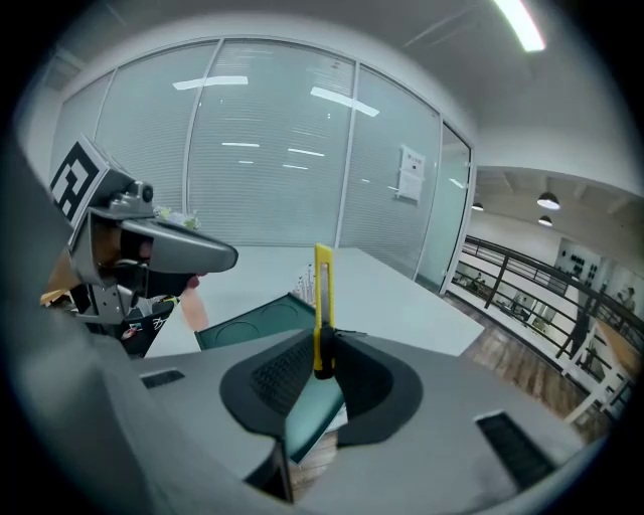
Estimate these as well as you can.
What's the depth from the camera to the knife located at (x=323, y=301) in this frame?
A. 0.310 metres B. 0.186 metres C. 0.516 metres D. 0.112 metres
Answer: D
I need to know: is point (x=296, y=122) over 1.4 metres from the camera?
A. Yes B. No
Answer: B
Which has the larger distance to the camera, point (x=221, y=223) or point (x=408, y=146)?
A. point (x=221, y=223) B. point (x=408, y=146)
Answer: B
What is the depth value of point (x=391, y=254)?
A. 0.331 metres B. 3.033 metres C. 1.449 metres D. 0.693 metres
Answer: C
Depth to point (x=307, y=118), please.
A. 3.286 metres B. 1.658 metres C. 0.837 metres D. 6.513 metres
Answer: C
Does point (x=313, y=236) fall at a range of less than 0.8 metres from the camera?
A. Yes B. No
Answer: B
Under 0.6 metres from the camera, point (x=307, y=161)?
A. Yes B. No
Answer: B
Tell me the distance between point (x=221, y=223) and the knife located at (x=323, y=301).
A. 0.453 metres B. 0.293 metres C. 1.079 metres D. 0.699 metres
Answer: C
